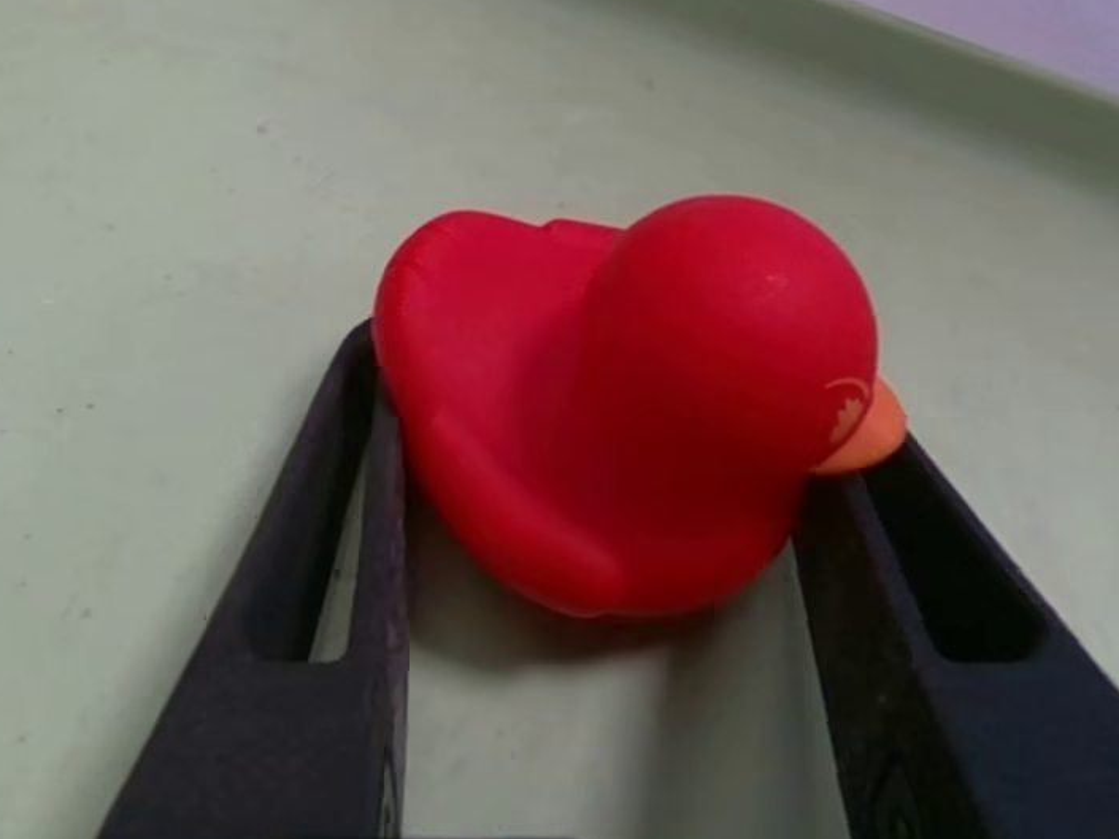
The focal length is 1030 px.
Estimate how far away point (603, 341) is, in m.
0.100
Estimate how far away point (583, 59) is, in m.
0.160
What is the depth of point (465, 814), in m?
0.101
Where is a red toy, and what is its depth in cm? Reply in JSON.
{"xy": [634, 368], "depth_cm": 9.7}
